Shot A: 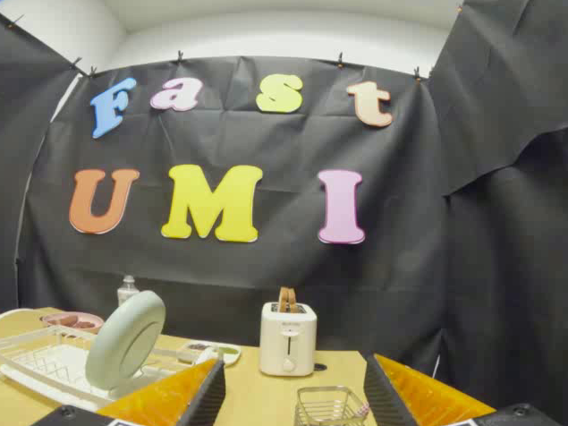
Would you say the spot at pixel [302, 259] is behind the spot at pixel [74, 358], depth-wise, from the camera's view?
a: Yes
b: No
a

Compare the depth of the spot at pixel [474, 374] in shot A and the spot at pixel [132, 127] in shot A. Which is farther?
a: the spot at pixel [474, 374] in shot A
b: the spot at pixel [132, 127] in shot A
b

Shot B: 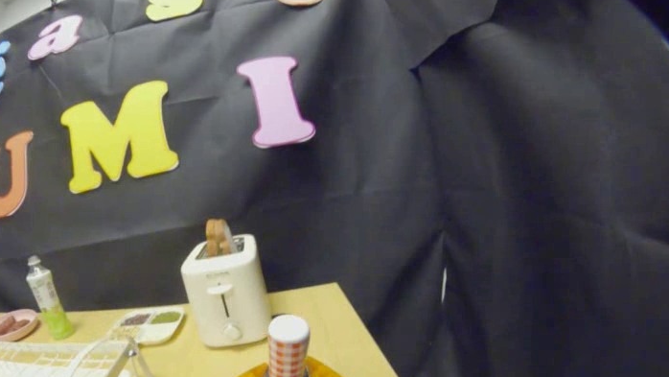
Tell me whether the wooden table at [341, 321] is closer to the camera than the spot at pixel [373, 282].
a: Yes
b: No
a

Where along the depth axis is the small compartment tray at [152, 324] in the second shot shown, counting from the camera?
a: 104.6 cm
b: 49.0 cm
b

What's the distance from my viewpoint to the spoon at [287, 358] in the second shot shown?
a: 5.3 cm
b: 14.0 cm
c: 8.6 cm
c

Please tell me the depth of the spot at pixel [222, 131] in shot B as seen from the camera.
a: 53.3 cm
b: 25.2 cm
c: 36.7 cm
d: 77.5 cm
d

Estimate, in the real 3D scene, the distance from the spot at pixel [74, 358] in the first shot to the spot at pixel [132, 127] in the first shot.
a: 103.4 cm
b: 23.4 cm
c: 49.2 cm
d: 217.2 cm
a

